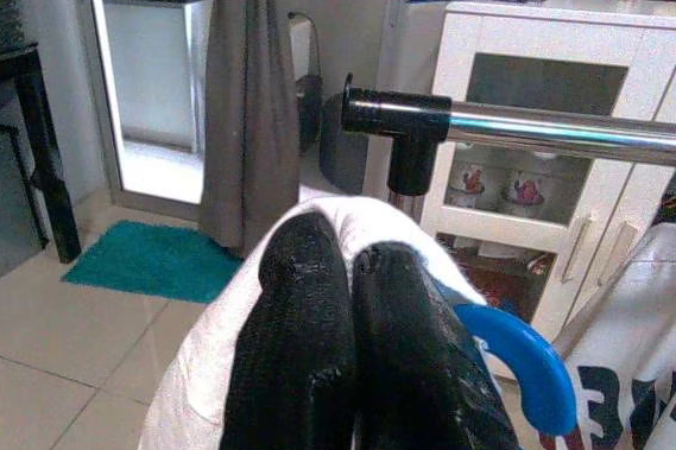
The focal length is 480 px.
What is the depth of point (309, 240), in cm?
8.0
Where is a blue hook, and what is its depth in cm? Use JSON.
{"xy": [517, 360], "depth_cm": 8.0}
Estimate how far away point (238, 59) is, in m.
1.235
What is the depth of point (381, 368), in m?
0.063
